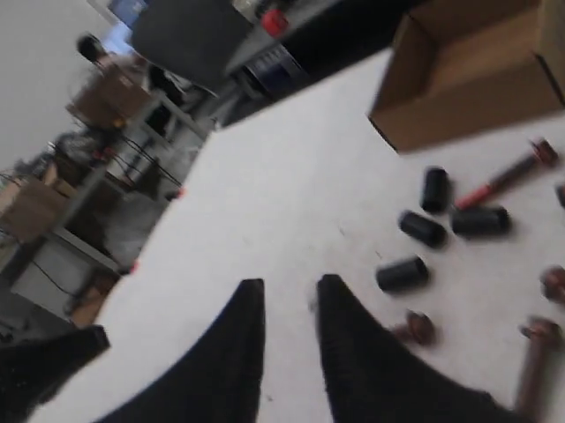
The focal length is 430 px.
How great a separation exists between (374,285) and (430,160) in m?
0.10

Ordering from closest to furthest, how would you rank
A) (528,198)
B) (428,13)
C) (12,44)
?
(528,198)
(428,13)
(12,44)

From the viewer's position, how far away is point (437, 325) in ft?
0.78

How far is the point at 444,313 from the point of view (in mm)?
239

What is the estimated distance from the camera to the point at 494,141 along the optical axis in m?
0.29

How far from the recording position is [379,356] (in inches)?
2.63

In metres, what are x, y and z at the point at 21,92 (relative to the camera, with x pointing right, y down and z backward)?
(-1.550, -0.583, -2.557)

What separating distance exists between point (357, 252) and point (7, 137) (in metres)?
2.82

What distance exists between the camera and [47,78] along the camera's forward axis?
259.9cm

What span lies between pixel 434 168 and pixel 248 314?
0.25m

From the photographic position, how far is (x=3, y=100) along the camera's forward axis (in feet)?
8.26

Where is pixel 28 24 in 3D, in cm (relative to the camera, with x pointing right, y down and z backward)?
(-148.7, -97.2, -251.8)

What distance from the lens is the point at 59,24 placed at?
257.1cm

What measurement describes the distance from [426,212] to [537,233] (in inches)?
2.74

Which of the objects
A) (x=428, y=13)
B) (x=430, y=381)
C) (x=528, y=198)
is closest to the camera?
(x=430, y=381)

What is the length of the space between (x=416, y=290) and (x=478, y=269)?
0.04 meters

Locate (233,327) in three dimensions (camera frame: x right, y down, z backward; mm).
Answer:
(-10, 24, -78)

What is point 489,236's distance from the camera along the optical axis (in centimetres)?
25.0

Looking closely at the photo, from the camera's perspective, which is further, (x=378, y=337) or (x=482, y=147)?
(x=482, y=147)

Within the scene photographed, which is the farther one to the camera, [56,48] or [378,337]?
[56,48]

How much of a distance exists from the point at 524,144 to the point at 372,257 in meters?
0.12

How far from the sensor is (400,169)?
333 millimetres
